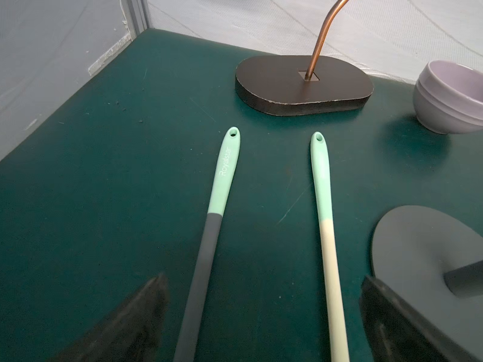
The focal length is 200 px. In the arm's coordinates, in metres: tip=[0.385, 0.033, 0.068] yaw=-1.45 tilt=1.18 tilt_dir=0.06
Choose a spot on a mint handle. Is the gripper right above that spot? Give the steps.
Mint handle: pixel (224, 176)
Spot straight below the gripper: (251, 311)
Error right in the image ≈ -0.029 m
Error up in the image ≈ 0.098 m
Image right, in the arm's axes = (cos(yaw), sin(yaw)) = (cos(-1.45), sin(-1.45)) = (0.121, -0.993)
Image up, in the arm's axes = (-sin(yaw), cos(yaw)) = (0.993, 0.121)
Move = error right × image right + error up × image up = -0.029 × (0.121, -0.993) + 0.098 × (0.993, 0.121) = (0.094, 0.041) m
Goal = tip + move = (0.385, 0.033) + (0.094, 0.041) = (0.479, 0.074) m
Length of the move = √(0.094² + 0.041²) = 0.103 m
Lined up (within 0.02 m)? 0.103 ≥ 0.02, so no
